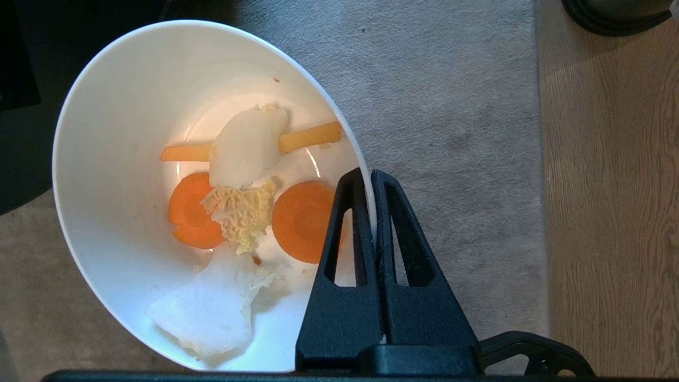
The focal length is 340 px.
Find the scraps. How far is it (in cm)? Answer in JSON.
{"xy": [244, 207], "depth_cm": 14.9}
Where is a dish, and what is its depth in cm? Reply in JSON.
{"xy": [122, 132], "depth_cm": 13.9}
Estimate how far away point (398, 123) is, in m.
0.726
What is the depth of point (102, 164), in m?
0.137
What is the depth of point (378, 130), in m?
0.735
